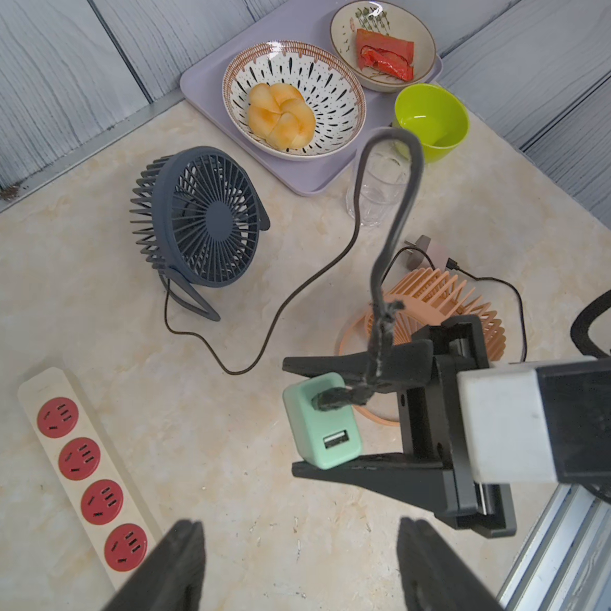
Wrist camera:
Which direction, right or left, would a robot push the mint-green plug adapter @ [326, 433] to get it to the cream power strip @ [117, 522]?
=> left
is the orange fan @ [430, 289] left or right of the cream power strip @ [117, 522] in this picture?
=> right
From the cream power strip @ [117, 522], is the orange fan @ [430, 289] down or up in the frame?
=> up
